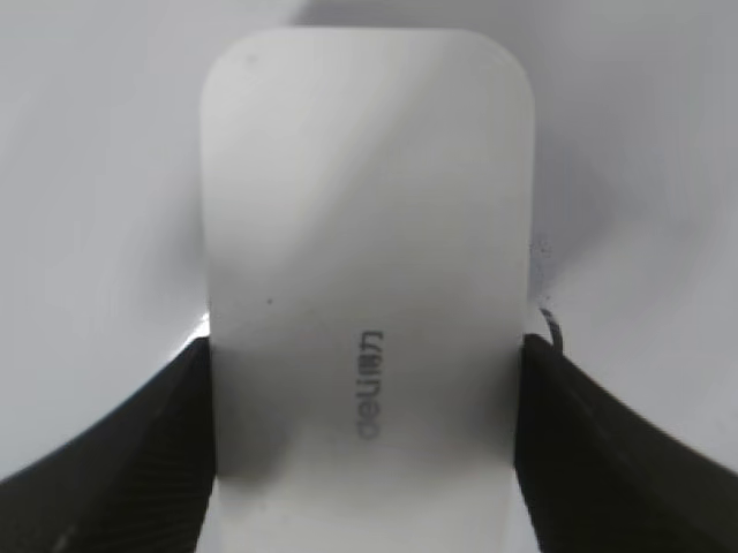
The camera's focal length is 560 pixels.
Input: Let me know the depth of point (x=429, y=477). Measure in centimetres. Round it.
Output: I'd say 11 centimetres.
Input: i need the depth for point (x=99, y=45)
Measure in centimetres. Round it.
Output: I'd say 16 centimetres.
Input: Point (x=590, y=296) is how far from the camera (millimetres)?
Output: It's 176 millimetres away.
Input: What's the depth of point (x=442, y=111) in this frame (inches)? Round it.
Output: It's about 4 inches away.
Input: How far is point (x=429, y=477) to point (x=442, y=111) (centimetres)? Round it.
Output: That's roughly 7 centimetres.
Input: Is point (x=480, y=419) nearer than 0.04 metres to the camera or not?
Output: No
